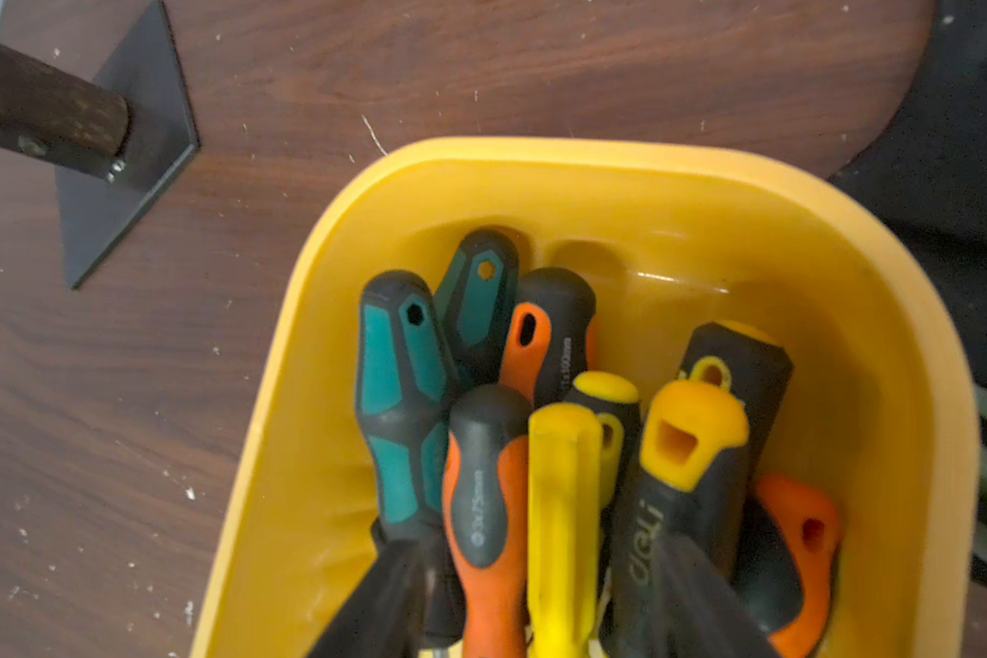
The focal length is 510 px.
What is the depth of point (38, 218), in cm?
40.8
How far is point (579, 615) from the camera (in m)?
0.126
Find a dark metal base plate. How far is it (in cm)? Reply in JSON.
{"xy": [104, 207], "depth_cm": 35.3}
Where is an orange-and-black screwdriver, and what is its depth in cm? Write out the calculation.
Pixel: (485, 486)
Edge pixels: (452, 554), (526, 555)
Size in the image = √((526 - 452)² + (555 - 554)²) = 74 px
Real size ≈ 1.9 cm
Depth = focal length × real size / size in the image = 510 × 1.9 / 74 = 13.1 cm
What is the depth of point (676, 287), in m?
0.166
